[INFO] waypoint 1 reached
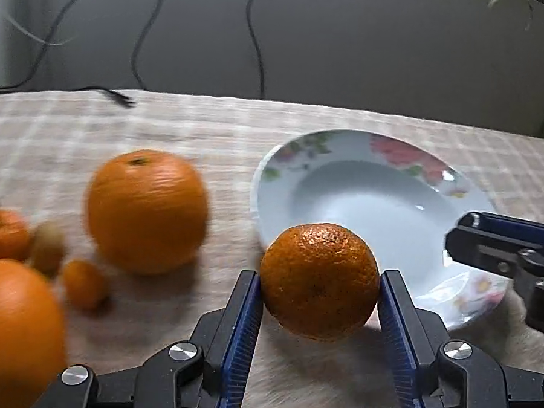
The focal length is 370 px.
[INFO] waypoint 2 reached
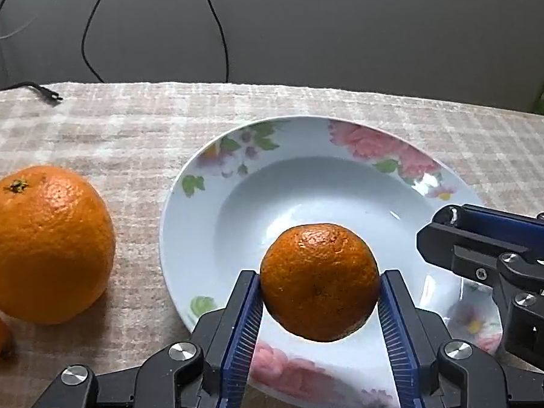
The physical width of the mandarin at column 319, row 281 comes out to 3.6 cm.
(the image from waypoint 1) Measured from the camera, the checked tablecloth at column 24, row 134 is 24.6 cm away.
